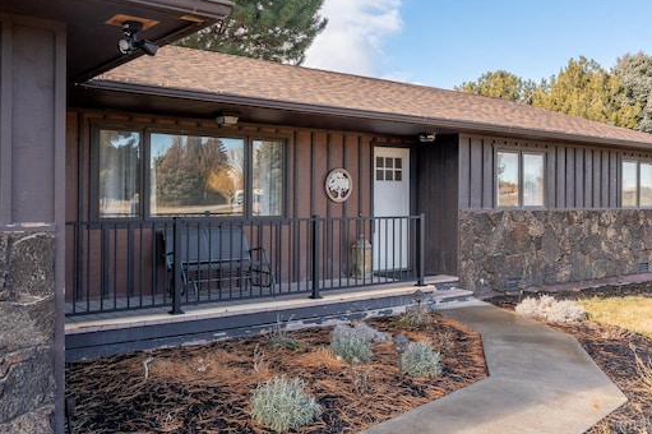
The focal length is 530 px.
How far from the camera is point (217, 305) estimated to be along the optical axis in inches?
212

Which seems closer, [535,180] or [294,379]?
[294,379]

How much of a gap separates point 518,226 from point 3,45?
7609 mm

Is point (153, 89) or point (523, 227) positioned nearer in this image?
point (153, 89)

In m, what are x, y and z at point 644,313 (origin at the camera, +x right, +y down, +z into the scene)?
(4.24, 1.28, 7.41)

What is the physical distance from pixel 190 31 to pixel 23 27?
89 centimetres

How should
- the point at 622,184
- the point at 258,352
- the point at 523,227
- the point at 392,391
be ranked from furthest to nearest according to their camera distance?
the point at 622,184 → the point at 523,227 → the point at 258,352 → the point at 392,391

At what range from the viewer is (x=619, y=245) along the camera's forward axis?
1026 centimetres

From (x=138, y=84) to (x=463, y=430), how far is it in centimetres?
385

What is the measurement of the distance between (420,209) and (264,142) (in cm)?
284

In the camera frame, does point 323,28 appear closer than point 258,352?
No

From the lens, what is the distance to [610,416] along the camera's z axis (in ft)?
12.5

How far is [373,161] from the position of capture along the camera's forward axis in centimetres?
786

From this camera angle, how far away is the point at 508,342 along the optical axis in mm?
5552

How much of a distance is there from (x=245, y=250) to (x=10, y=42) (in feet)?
12.8

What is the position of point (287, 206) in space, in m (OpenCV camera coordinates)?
(-0.51, -0.14, 7.00)

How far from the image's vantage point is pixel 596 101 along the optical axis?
20889 millimetres

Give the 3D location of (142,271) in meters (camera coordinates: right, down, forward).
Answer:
(-2.06, 0.61, 5.93)

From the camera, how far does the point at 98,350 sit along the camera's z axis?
4.58 metres

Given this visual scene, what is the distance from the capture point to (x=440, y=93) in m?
10.4

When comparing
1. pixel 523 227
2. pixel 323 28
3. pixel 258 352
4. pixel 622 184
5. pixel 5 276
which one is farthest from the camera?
pixel 323 28

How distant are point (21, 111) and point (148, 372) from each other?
2.38 m

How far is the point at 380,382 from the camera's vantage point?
4338 millimetres
